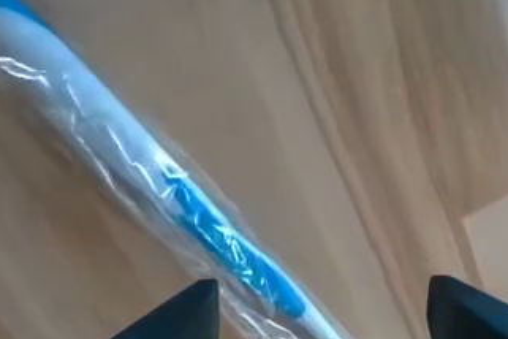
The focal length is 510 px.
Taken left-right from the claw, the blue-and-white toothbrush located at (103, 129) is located 53 mm left.
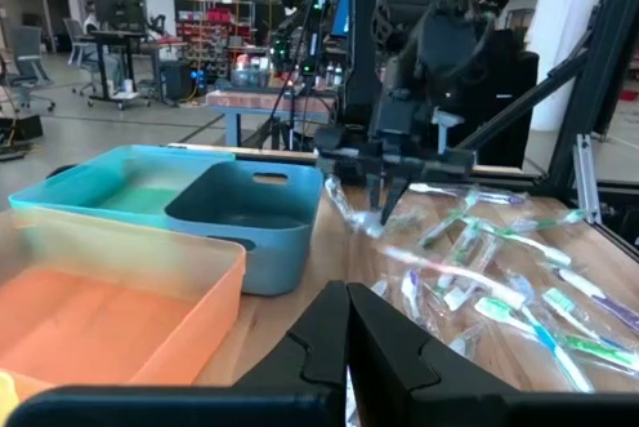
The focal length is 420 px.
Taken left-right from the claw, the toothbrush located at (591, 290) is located 291 mm right.
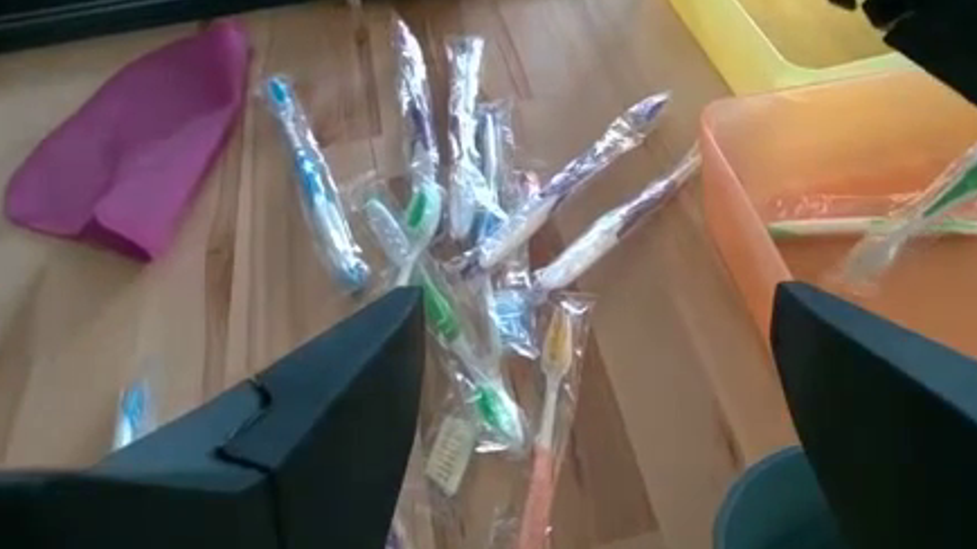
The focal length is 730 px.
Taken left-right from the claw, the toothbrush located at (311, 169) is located 146 mm left.
